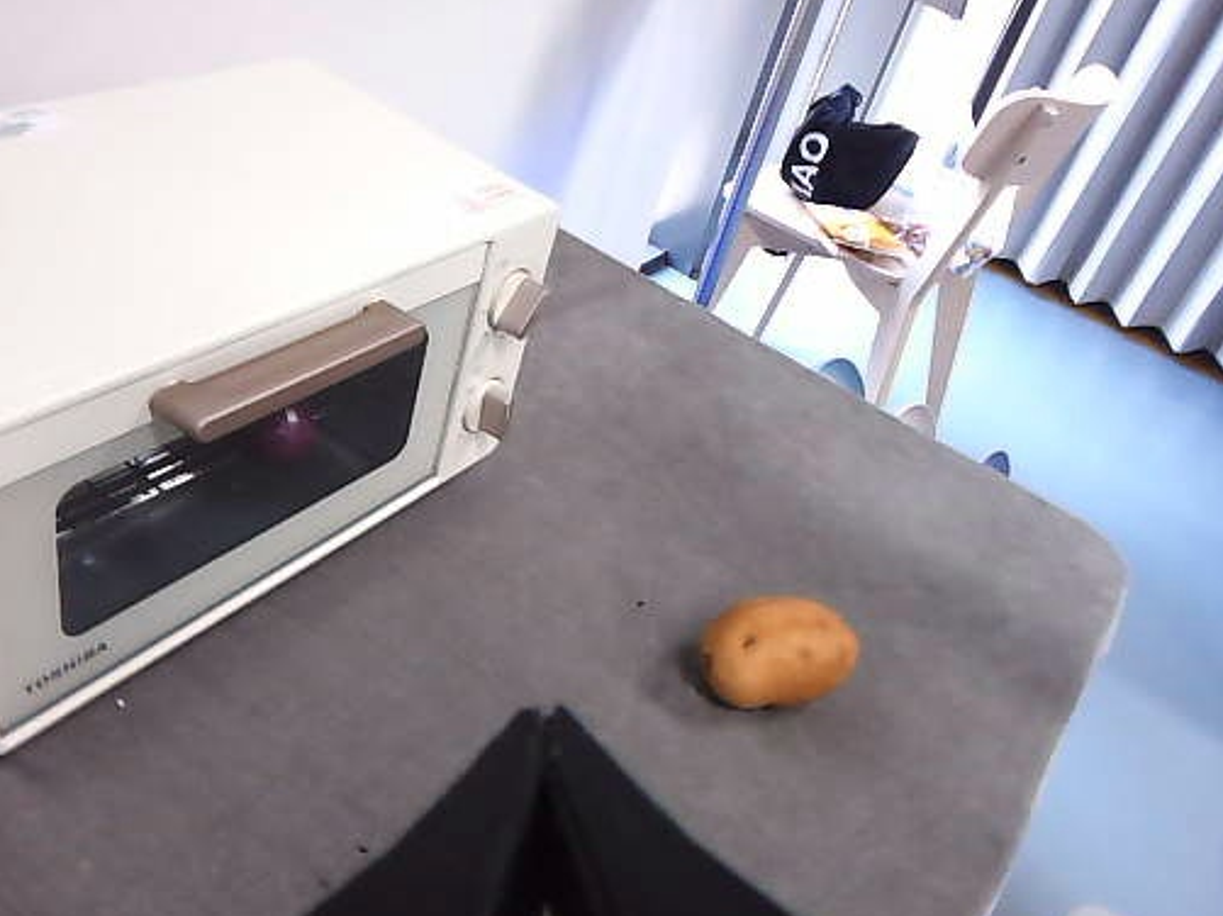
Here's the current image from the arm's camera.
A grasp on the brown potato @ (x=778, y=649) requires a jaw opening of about 6.1 centimeters.
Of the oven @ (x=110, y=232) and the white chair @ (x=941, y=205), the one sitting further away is the white chair.
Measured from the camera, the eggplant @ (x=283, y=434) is 53.1 centimeters away.
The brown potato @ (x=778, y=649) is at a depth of 61.1 centimeters.
